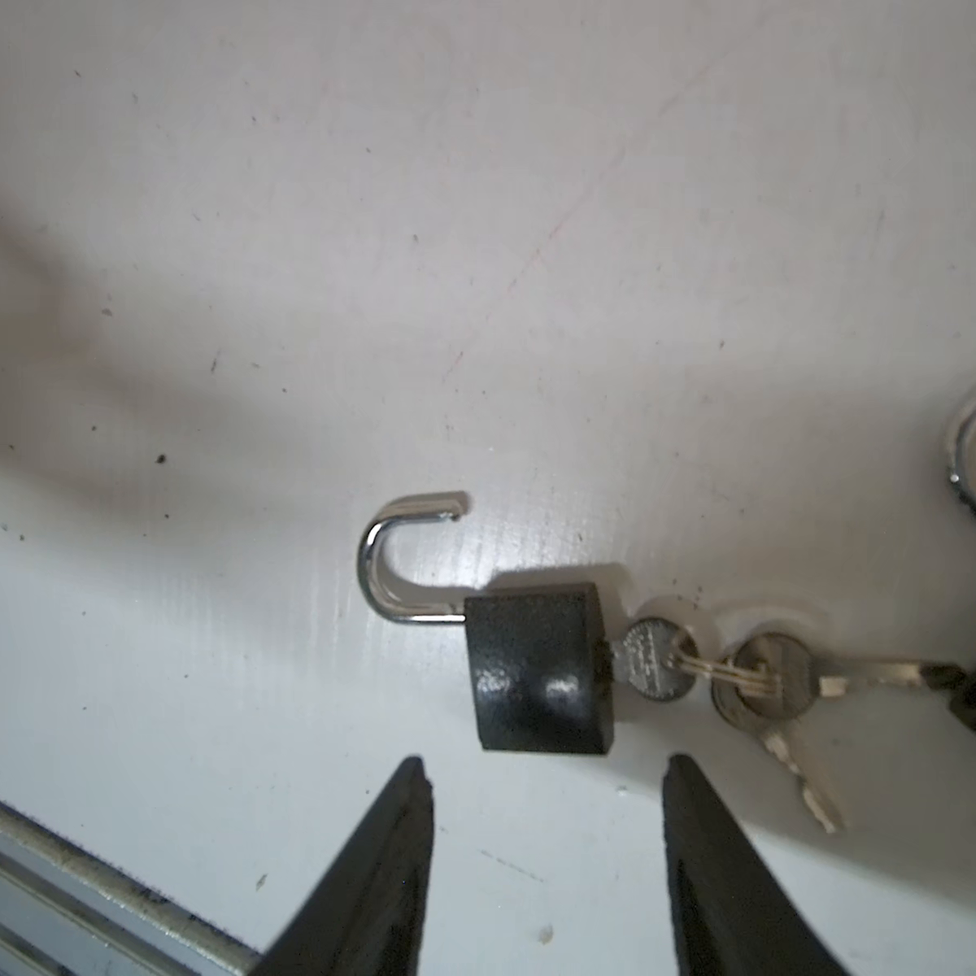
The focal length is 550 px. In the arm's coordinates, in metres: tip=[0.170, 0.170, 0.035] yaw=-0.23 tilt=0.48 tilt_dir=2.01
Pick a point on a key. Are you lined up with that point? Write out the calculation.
Key: pixel (656, 660)
Going straight down, the gripper lands at: (569, 731)
Error right in the image ≈ 0.016 m
Error up in the image ≈ 0.012 m
Image right, in the arm's axes = (cos(yaw), sin(yaw)) = (cos(-0.23), sin(-0.23)) = (0.974, -0.228)
Image up, in the arm's axes = (-sin(yaw), cos(yaw)) = (0.228, 0.974)
Move = error right × image right + error up × image up = 0.016 × (0.974, -0.228) + 0.012 × (0.228, 0.974) = (0.018, 0.008) m
New position = tip + move = (0.170, 0.170) + (0.018, 0.008) = (0.188, 0.178) m
Length of the move = √(0.018² + 0.008²) = 0.01970 m
Lined up (within 0.02 m)? 0.01970 < 0.02, so yes
